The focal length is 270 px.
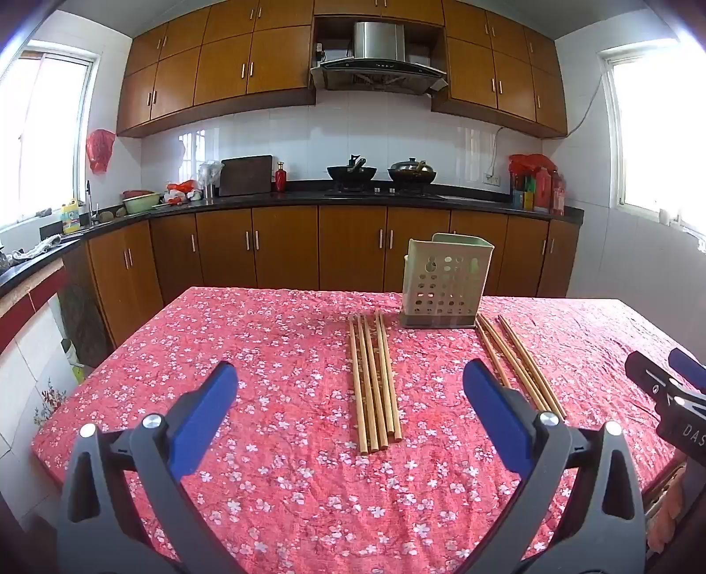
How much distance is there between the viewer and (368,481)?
0.185 metres

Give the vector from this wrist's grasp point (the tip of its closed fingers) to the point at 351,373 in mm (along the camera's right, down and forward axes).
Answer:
(-1, 70, 195)

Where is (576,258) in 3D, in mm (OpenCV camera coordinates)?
(1748, -230, 1577)

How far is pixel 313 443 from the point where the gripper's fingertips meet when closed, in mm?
148

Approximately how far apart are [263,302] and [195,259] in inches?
51.88

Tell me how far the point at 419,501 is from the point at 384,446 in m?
0.066

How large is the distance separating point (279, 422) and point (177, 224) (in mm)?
1649

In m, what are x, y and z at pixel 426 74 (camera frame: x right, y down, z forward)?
(0.469, -1.343, 1.264)

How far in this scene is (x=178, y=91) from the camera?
1240mm

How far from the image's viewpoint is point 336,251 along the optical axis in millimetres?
1533

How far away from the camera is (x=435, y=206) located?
145.7 centimetres

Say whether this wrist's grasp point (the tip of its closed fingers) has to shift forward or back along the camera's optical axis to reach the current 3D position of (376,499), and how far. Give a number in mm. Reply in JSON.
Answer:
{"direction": "forward", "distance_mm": 38}

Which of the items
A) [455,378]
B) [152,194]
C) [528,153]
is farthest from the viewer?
[528,153]

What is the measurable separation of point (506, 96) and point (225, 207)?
205.7 cm

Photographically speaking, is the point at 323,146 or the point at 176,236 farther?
the point at 323,146

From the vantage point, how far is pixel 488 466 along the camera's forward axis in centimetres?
18.7

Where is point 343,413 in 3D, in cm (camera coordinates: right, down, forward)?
(-1.0, 13.0, 26.2)

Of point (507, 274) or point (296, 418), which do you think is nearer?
point (296, 418)

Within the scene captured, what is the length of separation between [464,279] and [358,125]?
71.97 inches

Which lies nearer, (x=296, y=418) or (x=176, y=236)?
(x=296, y=418)

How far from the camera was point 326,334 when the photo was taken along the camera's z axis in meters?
0.408

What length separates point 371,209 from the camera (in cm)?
145.2

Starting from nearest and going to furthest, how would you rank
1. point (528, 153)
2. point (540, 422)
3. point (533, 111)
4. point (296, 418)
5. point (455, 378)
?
point (540, 422) → point (296, 418) → point (455, 378) → point (533, 111) → point (528, 153)

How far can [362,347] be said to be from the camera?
0.372m

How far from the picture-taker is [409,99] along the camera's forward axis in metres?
1.692

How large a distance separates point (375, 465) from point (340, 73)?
190.2 cm

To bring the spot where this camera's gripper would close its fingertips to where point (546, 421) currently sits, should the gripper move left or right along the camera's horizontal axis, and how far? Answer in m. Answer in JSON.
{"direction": "right", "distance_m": 0.061}
